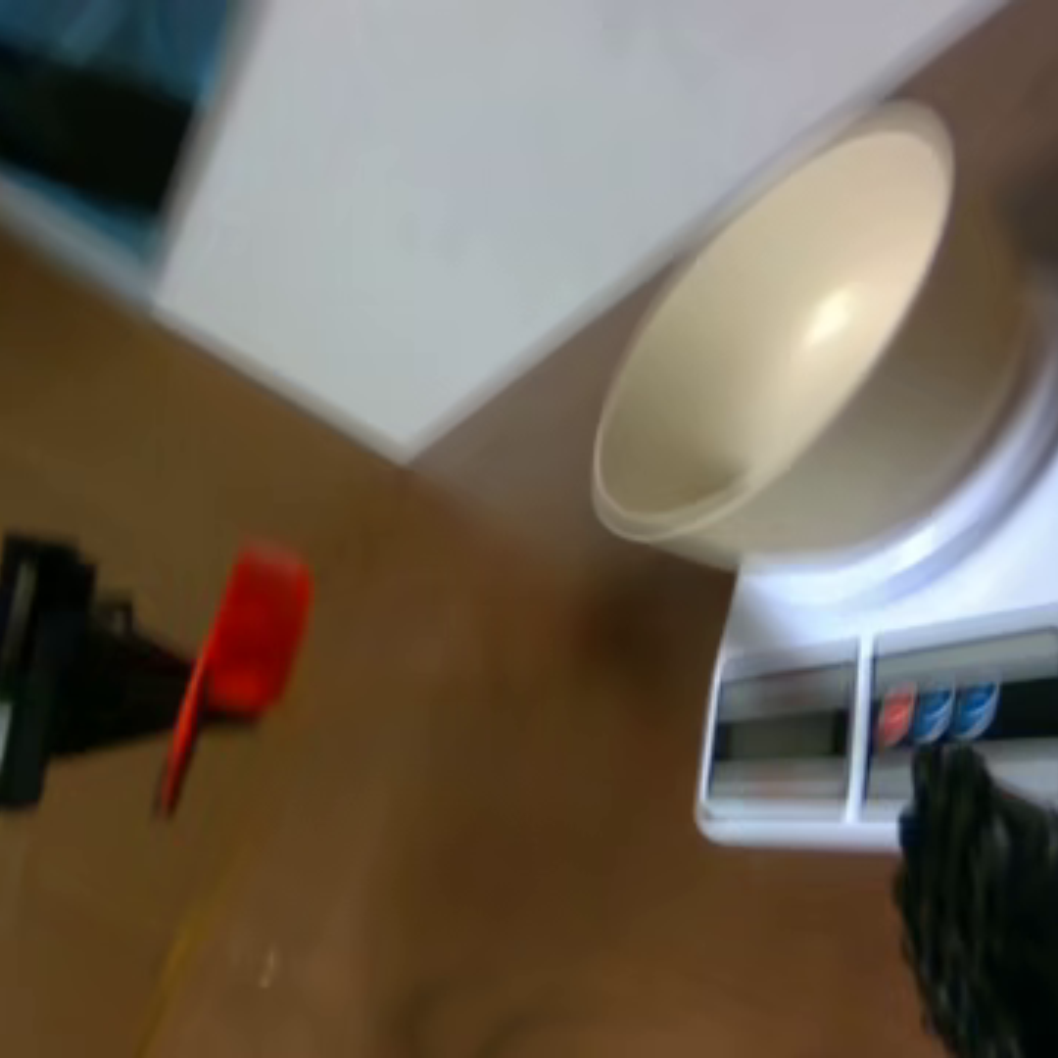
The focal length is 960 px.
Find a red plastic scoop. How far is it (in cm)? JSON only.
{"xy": [242, 671], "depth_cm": 34.9}
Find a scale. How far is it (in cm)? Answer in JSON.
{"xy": [921, 642], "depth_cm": 30.4}
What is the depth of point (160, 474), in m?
1.056
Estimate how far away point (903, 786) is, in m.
0.290
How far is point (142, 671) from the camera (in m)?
0.345
